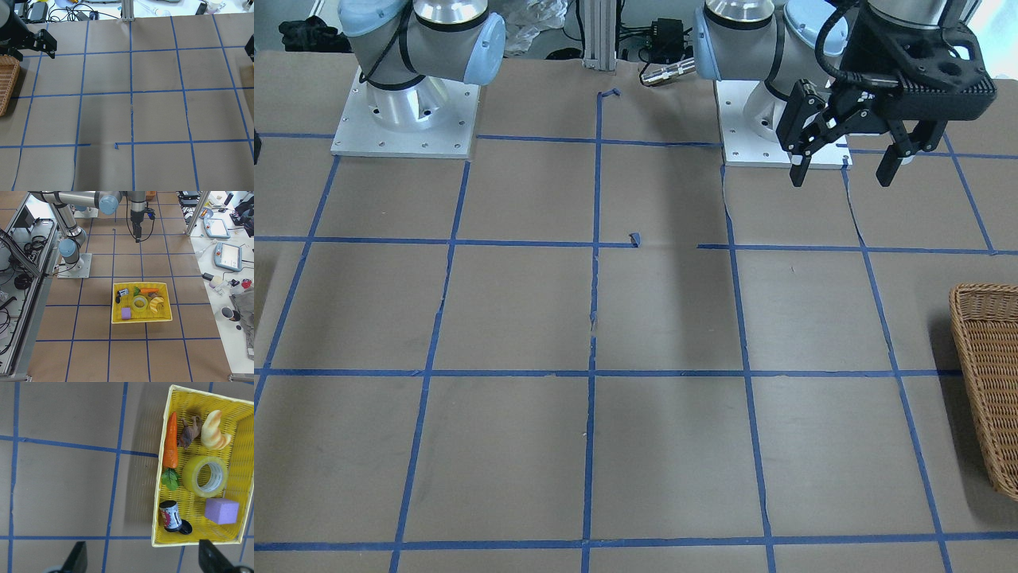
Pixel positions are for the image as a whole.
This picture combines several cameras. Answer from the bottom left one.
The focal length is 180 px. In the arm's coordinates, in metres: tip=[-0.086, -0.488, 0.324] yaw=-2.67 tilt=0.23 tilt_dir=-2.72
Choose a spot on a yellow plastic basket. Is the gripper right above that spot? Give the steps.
Yellow plastic basket: pixel (159, 481)
Going straight down, the gripper lands at: (103, 485)
Error right in the picture: about 0.124 m
Error up in the picture: about 0.013 m
Picture right, in the arm's axes = (cos(yaw), sin(yaw)) = (cos(-2.67), sin(-2.67)) = (-0.891, -0.454)
Picture up, in the arm's axes = (-sin(yaw), cos(yaw)) = (0.454, -0.891)
Move = error right * picture right + error up * picture up = 0.124 * (-0.891, -0.454) + 0.013 * (0.454, -0.891) = (-0.105, -0.068) m
Goal = tip + move = (-0.086, -0.488) + (-0.105, -0.068) = (-0.191, -0.556) m
Length of the move = sqrt((-0.105)^2 + (-0.068)^2) = 0.125 m
Lined up (within 0.02 m)? 0.125 >= 0.02, so no
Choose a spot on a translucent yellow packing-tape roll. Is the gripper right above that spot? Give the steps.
Translucent yellow packing-tape roll: pixel (205, 475)
Going straight down, the gripper lands at: (103, 485)
Error right in the picture: about 0.298 m
Error up in the picture: about 0.012 m
Picture right, in the arm's axes = (cos(yaw), sin(yaw)) = (cos(-2.67), sin(-2.67)) = (-0.891, -0.454)
Picture up, in the arm's axes = (-sin(yaw), cos(yaw)) = (0.454, -0.891)
Move = error right * picture right + error up * picture up = 0.298 * (-0.891, -0.454) + 0.012 * (0.454, -0.891) = (-0.260, -0.146) m
Goal = tip + move = (-0.086, -0.488) + (-0.260, -0.146) = (-0.346, -0.634) m
Length of the move = sqrt((-0.260)^2 + (-0.146)^2) = 0.298 m
Lined up (within 0.02 m)? 0.298 >= 0.02, so no
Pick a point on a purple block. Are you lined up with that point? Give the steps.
Purple block: pixel (223, 511)
Going straight down, the gripper lands at: (103, 485)
Error right in the picture: about 0.309 m
Error up in the picture: about -0.079 m
Picture right, in the arm's axes = (cos(yaw), sin(yaw)) = (cos(-2.67), sin(-2.67)) = (-0.891, -0.454)
Picture up, in the arm's axes = (-sin(yaw), cos(yaw)) = (0.454, -0.891)
Move = error right * picture right + error up * picture up = 0.309 * (-0.891, -0.454) + (-0.079) * (0.454, -0.891) = (-0.311, -0.070) m
Goal = tip + move = (-0.086, -0.488) + (-0.311, -0.070) = (-0.397, -0.558) m
Length of the move = sqrt((-0.311)^2 + (-0.070)^2) = 0.319 m
Lined up (within 0.02 m)? 0.319 >= 0.02, so no
